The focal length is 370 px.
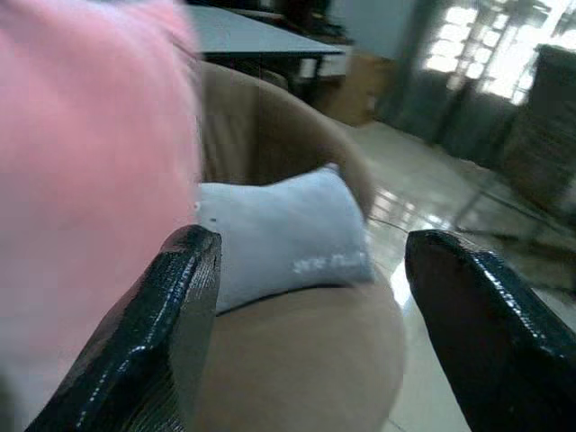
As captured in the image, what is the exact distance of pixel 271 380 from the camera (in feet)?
1.682

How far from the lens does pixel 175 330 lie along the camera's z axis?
63 mm

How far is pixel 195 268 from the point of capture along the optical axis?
0.241ft

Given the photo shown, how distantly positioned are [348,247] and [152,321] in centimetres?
60.6

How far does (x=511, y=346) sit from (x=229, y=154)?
734mm

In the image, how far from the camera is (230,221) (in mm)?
583

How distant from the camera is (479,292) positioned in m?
0.071

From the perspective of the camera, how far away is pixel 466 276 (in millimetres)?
75

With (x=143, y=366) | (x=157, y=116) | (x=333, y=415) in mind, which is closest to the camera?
(x=143, y=366)

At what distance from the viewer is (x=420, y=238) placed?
0.099 meters

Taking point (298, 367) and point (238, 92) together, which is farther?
point (238, 92)

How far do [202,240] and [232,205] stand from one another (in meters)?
0.521

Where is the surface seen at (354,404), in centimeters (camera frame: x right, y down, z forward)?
(9.3, 27.3, 52.4)

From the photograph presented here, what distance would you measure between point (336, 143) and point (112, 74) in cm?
64.0

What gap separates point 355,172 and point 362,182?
0.026 metres

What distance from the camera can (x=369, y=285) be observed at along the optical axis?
2.316 ft

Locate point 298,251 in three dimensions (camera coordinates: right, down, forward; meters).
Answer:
(0.016, 0.064, 0.612)

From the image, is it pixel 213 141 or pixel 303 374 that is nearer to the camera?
pixel 303 374

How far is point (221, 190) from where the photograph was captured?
62.2 centimetres

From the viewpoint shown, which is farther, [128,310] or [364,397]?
[364,397]

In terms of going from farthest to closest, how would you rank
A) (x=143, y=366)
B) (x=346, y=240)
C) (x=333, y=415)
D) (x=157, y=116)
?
1. (x=346, y=240)
2. (x=333, y=415)
3. (x=157, y=116)
4. (x=143, y=366)

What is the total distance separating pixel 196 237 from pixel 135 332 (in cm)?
2.9

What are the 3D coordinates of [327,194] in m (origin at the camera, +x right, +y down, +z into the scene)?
(0.071, -0.033, 0.678)
